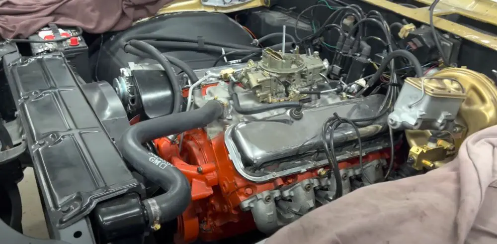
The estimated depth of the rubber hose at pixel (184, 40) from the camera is 1.82 meters.
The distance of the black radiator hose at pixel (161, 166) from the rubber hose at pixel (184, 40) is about 0.71 meters.
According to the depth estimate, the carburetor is 1.45 meters from the camera.
